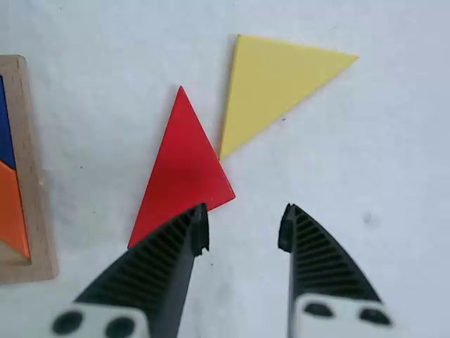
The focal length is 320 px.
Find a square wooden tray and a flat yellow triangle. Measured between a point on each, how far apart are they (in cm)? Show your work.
Square wooden tray: pixel (35, 210), depth ≈ 17.7 cm
Flat yellow triangle: pixel (275, 84), depth ≈ 17.4 cm
Gap across the image ≈ 15.0 cm
Depth gap = 17.7 - 17.4 = 0.3 cm
Total distance = sqrt(gap across the image^2 + depth gap^2) = sqrt(15.0^2 + 0.3^2) = 15.0 cm
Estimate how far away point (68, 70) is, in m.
0.173
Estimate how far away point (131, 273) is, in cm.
8.8
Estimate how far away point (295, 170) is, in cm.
18.6
